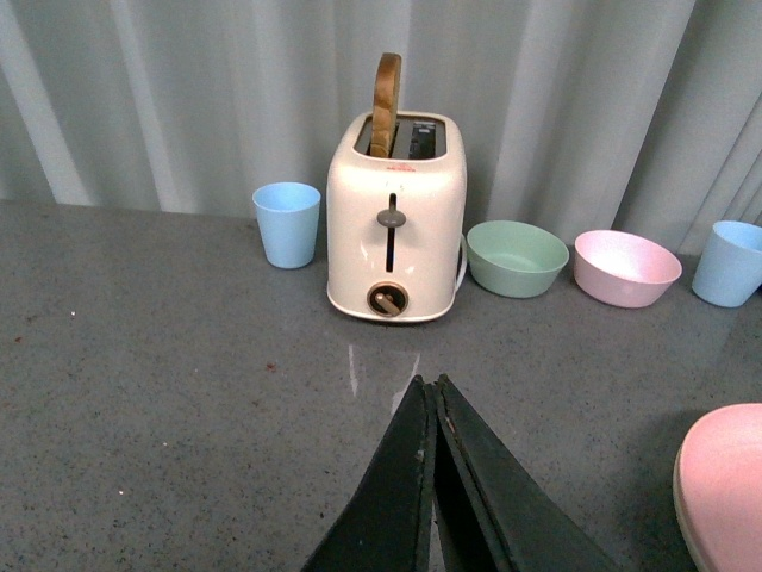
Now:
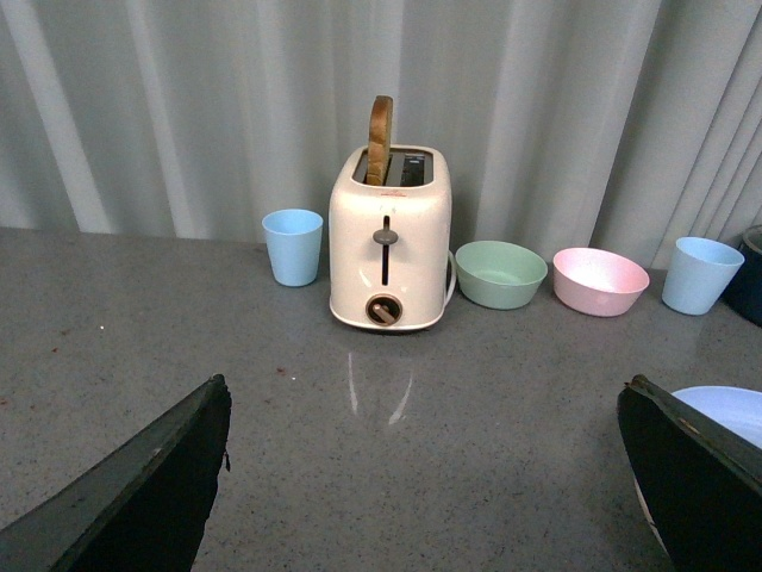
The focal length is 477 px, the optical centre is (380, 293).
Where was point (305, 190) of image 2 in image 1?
[301, 161]
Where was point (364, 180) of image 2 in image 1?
[368, 151]
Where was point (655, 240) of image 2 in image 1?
[685, 222]
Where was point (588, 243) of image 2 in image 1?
[612, 224]
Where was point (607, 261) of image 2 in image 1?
[634, 246]
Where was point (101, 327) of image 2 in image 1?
[72, 313]
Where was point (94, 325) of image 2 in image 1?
[64, 311]
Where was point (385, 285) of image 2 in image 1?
[389, 272]
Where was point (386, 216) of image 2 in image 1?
[392, 194]
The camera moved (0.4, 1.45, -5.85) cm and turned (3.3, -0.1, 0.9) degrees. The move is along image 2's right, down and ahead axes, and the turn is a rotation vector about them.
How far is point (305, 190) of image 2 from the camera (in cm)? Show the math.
Same point in image 1: (301, 161)
Lens distortion: small
With the camera's turn undone = (301, 161) rotated by (-3.3, 0.1, -0.9) degrees = (301, 191)
Shift in x = 301 - 305 = -4 px, too small to triangulate
Depth by eye ≈ 70.4 cm
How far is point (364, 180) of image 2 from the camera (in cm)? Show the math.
Same point in image 1: (368, 151)
Lens distortion: small
With the camera's turn undone = (368, 151) rotated by (-3.3, 0.1, -0.9) degrees = (367, 181)
Shift in x = 367 - 364 = 3 px, too small to triangulate
Depth by eye ≈ 53.6 cm
